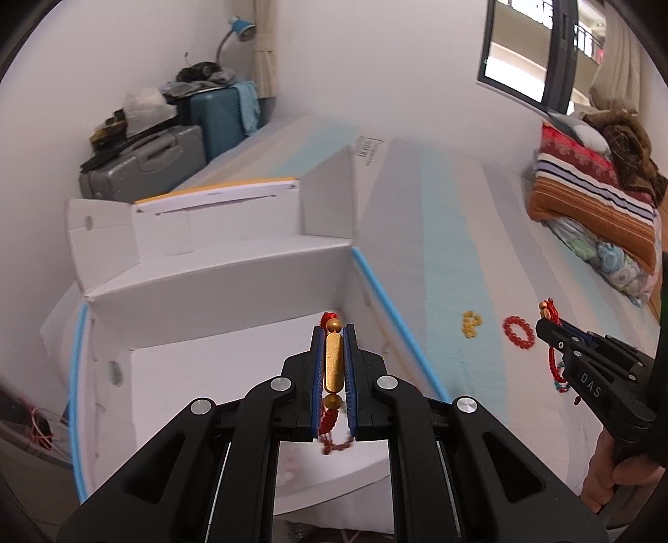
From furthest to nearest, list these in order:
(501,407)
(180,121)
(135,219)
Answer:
(180,121) > (135,219) > (501,407)

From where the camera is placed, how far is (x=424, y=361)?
20.3 centimetres

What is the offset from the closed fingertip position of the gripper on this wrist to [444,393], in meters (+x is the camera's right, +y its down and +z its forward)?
(0.093, 0.064, 0.052)

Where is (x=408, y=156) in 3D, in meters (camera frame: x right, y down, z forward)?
(0.312, -0.476, 0.931)

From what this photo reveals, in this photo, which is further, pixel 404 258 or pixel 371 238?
pixel 371 238

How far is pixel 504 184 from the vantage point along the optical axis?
0.902 m

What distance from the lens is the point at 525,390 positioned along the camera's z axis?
288 millimetres

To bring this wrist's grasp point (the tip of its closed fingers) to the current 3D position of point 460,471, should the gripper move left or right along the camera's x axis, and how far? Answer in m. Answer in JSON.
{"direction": "right", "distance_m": 0.034}

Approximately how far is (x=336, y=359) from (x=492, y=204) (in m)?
0.922

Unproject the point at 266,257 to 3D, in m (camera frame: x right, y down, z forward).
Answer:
(-0.069, -0.017, 0.265)

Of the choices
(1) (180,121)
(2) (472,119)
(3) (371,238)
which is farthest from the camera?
(2) (472,119)

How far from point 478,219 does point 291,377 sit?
76.8 centimetres

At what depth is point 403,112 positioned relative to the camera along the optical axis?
99.6cm

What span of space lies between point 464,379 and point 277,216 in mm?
428

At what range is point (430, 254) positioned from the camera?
509 millimetres

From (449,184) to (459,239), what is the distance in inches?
13.63

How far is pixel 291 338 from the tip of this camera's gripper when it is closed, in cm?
21.5

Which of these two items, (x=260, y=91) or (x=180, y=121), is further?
(x=260, y=91)

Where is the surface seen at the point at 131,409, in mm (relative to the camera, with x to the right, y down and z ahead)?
(-256, 173, 217)

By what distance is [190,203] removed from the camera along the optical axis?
0.410m

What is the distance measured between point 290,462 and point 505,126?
143.0 centimetres

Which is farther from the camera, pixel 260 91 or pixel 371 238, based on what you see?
pixel 260 91

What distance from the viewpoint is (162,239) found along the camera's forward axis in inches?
15.81

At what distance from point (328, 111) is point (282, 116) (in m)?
0.243

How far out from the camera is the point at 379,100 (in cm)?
98.3

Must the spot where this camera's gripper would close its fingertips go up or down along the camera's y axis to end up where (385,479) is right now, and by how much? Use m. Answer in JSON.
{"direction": "down", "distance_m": 0.193}

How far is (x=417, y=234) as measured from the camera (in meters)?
0.558
